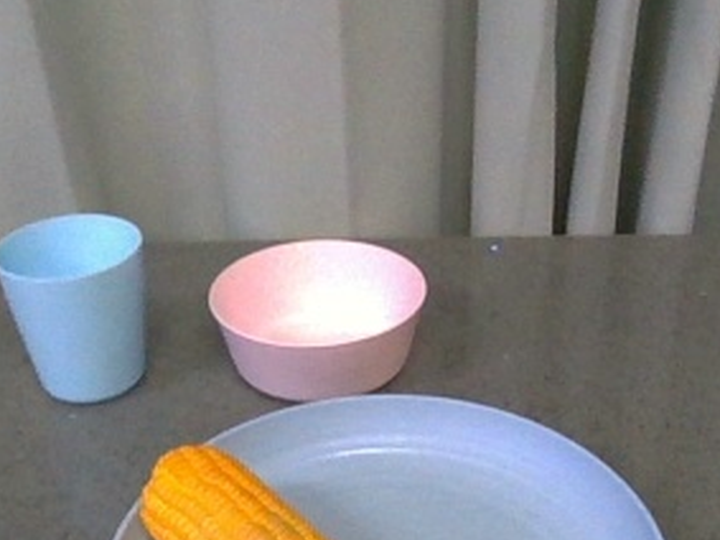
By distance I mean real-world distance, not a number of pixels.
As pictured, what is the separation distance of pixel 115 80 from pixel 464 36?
235 mm

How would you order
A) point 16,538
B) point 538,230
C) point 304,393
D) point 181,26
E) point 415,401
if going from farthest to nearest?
point 538,230 > point 181,26 > point 304,393 > point 415,401 > point 16,538

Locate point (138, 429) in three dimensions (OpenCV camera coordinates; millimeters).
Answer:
(-117, 85, 534)

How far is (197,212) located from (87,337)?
0.23 m

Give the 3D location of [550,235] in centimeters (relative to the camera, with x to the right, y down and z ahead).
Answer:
(13.8, -2.4, 74.2)

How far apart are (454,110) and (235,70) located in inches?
5.87

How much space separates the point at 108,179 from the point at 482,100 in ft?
0.89

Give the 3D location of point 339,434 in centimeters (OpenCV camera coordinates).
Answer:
(-1.0, 8.0, 49.0)

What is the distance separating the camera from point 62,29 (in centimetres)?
68.1

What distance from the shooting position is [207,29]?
2.176ft

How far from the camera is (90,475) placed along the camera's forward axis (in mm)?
500

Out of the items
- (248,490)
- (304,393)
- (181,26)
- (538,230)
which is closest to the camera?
(248,490)

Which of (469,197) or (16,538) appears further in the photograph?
(469,197)

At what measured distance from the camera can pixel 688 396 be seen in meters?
0.55

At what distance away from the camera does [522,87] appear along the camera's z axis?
663mm

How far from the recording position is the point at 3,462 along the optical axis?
0.51 metres

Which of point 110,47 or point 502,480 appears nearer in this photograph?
point 502,480

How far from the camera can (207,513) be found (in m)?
0.39

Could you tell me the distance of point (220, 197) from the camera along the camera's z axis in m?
0.74

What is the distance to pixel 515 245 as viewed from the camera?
0.73 meters

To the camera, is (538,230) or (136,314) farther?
(538,230)

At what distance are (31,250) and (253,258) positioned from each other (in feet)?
0.41

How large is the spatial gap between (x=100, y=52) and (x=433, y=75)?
222mm
